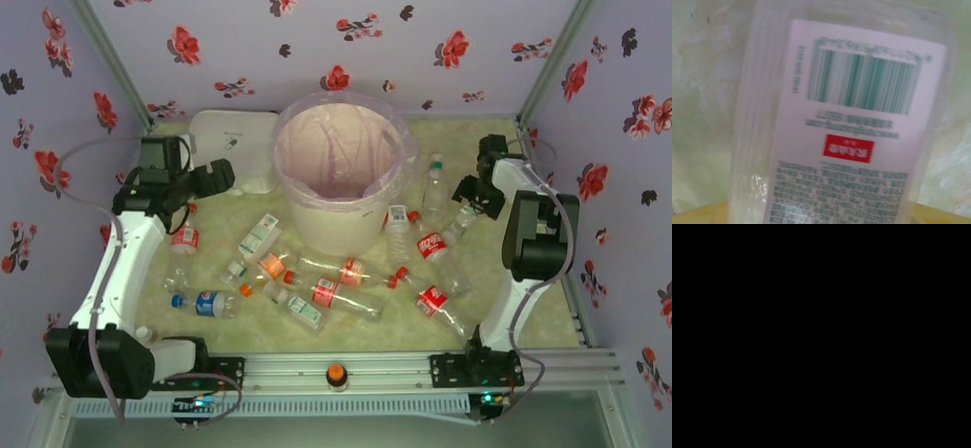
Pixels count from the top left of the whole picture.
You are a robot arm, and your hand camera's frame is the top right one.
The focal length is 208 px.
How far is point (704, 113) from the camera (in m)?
0.12
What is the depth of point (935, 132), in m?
0.11
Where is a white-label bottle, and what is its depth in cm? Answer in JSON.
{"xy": [843, 149], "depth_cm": 6.4}
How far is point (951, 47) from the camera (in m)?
0.10
